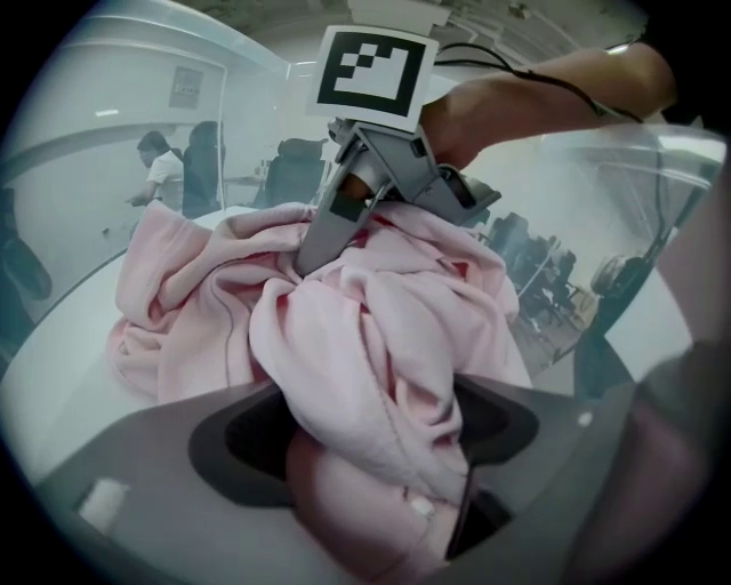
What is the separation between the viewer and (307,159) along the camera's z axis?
86.0 centimetres

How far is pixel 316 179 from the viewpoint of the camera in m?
0.913

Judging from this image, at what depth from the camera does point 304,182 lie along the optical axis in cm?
92.6

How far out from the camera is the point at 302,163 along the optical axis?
0.868 metres

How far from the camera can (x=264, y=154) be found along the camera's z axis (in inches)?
57.09

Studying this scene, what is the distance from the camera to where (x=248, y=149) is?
58.12 inches
